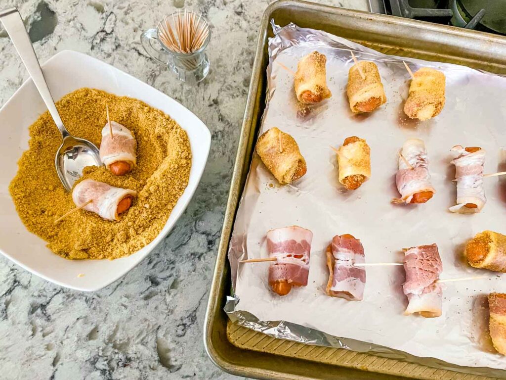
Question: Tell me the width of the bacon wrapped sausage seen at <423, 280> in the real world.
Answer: 2.6 cm

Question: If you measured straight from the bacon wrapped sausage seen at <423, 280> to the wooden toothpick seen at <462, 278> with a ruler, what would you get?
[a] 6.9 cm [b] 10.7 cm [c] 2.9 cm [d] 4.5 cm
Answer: c

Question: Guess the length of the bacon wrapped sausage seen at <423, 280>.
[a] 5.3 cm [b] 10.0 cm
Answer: a

